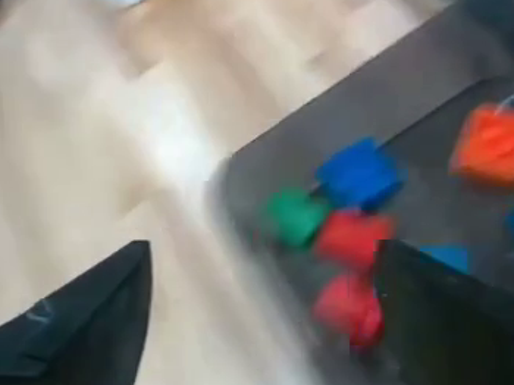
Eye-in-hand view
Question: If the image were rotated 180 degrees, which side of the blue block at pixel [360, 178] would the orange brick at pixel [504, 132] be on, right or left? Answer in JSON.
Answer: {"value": "left"}

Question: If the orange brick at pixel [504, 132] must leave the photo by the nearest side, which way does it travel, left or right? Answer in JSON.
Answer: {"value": "right"}

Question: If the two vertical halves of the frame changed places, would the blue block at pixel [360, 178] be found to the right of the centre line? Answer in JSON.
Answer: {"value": "no"}

